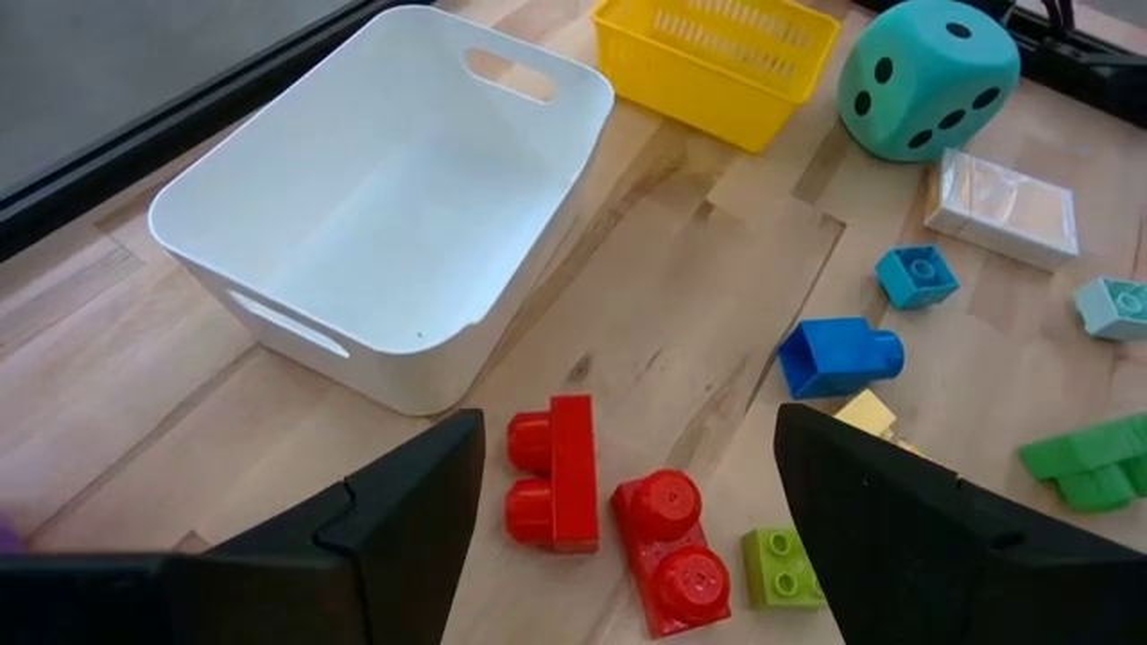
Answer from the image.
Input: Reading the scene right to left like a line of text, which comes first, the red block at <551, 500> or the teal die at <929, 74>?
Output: the teal die
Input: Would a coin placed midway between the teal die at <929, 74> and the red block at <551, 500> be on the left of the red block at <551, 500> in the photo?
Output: no
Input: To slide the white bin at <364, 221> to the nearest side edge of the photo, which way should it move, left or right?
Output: left
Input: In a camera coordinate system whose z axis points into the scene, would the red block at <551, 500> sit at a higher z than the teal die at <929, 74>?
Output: no
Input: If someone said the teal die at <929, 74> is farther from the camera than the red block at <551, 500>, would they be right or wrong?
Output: right
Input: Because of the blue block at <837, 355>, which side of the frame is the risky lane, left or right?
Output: right
